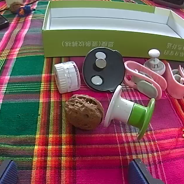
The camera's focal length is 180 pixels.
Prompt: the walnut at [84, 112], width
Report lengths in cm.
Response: 3.0

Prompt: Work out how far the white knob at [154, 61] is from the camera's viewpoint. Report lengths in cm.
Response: 17.7

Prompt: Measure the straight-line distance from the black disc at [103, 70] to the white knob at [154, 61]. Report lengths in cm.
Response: 6.3

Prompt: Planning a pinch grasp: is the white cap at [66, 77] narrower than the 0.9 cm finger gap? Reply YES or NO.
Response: NO

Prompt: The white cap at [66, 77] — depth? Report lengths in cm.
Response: 15.1

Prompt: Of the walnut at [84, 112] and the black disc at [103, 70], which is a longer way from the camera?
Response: black disc

